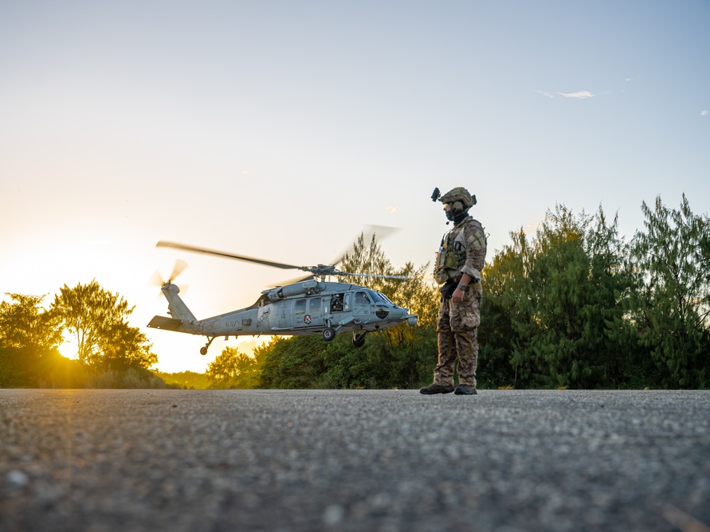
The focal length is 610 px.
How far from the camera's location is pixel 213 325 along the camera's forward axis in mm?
22941

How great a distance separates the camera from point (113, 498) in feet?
5.47

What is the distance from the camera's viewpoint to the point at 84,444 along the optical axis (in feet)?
8.30

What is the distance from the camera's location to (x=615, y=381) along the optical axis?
2381 centimetres

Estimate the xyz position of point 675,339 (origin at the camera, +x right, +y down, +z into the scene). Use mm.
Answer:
(11578, 2671, 22368)

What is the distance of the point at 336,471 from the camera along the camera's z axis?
2036mm

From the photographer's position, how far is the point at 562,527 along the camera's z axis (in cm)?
147

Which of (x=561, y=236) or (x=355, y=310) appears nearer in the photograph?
(x=355, y=310)

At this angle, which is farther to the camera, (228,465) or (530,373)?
(530,373)

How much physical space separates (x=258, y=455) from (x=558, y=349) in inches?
924

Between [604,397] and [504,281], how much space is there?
21627 millimetres

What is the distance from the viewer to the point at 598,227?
25.9m

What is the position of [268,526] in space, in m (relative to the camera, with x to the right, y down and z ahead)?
(-0.21, 0.63, 1.47)

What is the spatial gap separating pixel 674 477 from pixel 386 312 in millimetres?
16927

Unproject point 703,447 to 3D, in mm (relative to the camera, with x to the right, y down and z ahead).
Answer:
(1412, 736, 2512)

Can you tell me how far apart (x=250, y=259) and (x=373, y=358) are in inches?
516

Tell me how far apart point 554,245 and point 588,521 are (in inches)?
1023

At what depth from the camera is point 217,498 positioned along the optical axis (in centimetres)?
167

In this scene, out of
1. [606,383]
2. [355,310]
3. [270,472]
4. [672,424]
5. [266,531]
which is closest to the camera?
[266,531]

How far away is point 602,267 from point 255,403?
2290 cm

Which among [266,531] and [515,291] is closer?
[266,531]

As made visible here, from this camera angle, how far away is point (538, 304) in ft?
82.1

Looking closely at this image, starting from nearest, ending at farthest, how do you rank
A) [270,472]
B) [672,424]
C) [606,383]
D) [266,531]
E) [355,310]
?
[266,531] → [270,472] → [672,424] → [355,310] → [606,383]
